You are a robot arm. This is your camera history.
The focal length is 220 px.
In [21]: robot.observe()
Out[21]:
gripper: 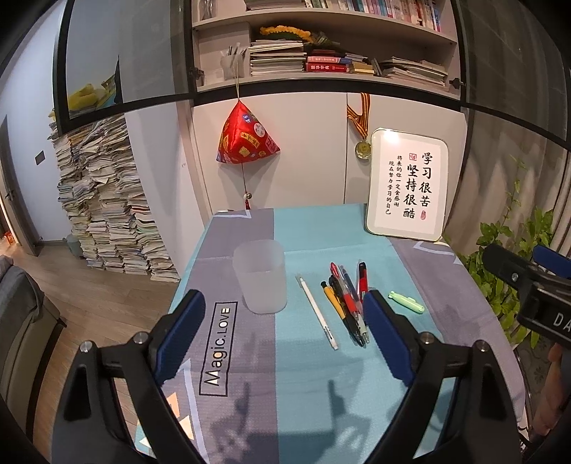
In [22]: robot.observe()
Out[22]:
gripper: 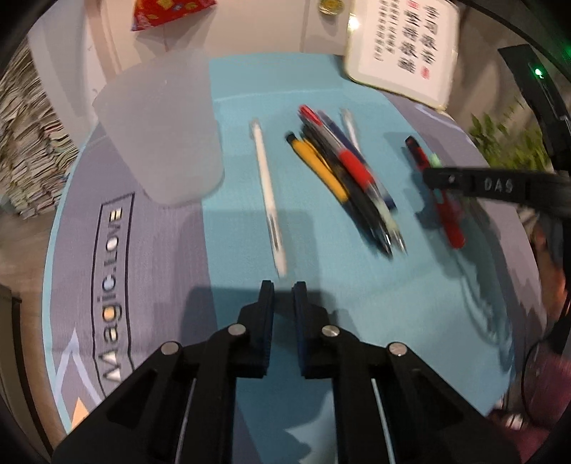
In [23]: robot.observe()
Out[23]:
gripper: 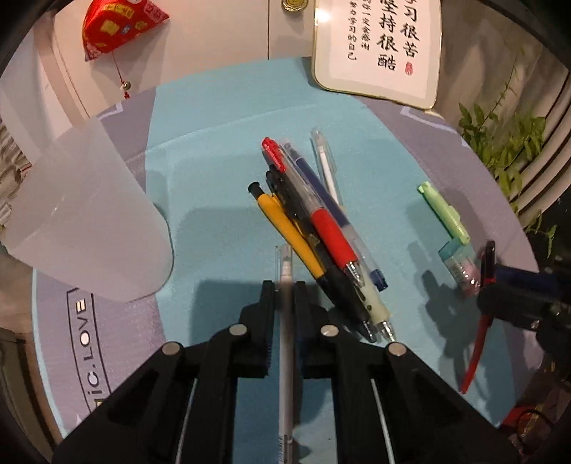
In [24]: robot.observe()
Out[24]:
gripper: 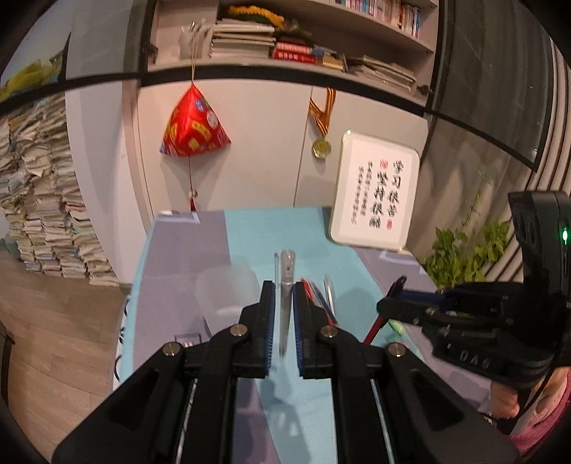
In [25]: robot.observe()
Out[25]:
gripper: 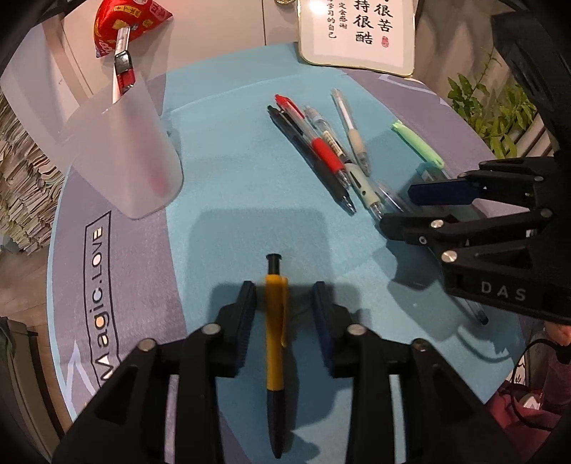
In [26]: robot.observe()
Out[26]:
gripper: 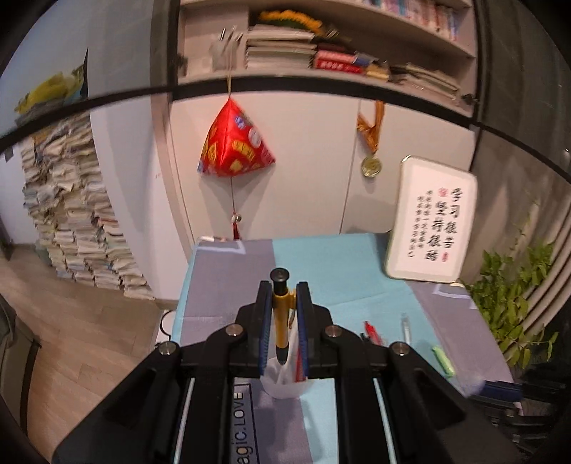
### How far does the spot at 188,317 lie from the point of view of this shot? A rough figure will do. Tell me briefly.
Depth: 12 in.

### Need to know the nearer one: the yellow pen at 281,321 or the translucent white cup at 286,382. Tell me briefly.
The yellow pen is nearer.

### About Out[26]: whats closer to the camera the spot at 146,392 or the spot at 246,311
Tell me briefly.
Pretty sure it's the spot at 146,392.

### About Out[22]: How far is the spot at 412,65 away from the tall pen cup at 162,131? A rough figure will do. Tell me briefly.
The distance is about 14 in.

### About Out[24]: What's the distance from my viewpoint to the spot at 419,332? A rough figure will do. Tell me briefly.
Somewhere near 12 in.

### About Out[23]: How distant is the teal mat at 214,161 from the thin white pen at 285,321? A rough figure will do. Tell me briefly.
approx 5 in

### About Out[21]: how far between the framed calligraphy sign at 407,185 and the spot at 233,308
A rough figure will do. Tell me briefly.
Best guess: 17 in.

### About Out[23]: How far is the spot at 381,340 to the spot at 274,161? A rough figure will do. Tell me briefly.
Close to 6 in.

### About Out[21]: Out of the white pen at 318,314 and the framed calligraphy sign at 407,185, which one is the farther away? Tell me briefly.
Looks like the framed calligraphy sign.

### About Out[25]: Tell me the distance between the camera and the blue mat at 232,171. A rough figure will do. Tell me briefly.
Approximately 7 in.

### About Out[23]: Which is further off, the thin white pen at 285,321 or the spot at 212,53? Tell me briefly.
The spot at 212,53 sits farther back.

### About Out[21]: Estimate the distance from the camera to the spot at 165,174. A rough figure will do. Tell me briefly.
About 27 in.

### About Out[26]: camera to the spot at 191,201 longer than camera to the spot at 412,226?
yes

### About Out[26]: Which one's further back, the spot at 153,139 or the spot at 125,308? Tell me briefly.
It would be the spot at 125,308.

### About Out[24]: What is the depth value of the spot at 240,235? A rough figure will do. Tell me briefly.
Depth: 18 in.

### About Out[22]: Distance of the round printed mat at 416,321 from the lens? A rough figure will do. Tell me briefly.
It's 5 in away.

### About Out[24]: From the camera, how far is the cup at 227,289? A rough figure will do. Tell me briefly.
The camera is 9 in from the cup at 227,289.

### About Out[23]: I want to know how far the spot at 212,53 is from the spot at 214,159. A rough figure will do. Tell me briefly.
It's about 17 in.

